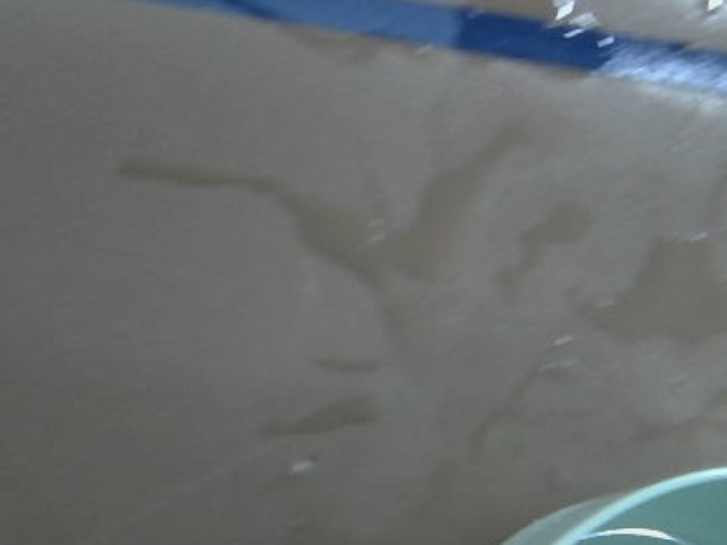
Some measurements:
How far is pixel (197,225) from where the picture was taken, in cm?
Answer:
17.6 cm.
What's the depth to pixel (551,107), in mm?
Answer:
194 mm.
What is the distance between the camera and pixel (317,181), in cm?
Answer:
18.2 cm.
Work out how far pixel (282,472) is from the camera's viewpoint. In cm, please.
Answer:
17.3 cm.
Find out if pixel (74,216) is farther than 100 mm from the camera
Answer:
Yes.
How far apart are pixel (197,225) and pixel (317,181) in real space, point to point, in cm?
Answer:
2.7 cm.
